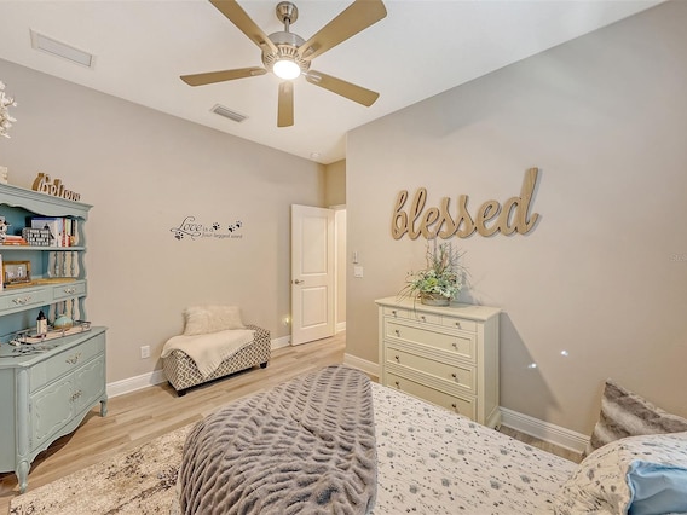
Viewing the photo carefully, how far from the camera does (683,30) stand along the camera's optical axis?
1773 millimetres

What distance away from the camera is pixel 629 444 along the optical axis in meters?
0.84

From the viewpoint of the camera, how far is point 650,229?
6.16 ft

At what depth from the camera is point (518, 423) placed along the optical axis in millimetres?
2325

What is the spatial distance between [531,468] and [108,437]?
104 inches

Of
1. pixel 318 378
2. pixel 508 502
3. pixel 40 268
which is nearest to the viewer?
pixel 508 502

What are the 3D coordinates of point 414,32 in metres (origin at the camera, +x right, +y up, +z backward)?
(0.45, 1.47, -1.93)

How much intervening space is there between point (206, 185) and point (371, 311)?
7.76 ft

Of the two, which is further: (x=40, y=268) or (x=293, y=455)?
(x=40, y=268)

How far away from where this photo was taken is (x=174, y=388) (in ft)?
9.02

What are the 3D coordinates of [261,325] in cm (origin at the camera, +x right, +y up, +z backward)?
(-111, -91, -384)

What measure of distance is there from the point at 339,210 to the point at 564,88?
133 inches

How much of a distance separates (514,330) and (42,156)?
403 cm

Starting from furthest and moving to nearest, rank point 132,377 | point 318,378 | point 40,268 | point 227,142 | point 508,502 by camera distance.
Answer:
point 227,142, point 132,377, point 40,268, point 318,378, point 508,502

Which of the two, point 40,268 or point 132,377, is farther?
point 132,377

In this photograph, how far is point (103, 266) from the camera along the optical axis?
2529 millimetres

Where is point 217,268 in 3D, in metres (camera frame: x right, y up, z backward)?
(-1.52, -0.13, -3.37)

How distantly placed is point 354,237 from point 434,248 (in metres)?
0.98

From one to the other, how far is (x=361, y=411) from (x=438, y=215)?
1952mm

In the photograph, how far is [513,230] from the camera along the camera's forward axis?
233 cm

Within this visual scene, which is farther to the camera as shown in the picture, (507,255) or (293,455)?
(507,255)

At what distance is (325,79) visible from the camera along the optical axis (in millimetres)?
1802

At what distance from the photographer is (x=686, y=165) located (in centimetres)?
178
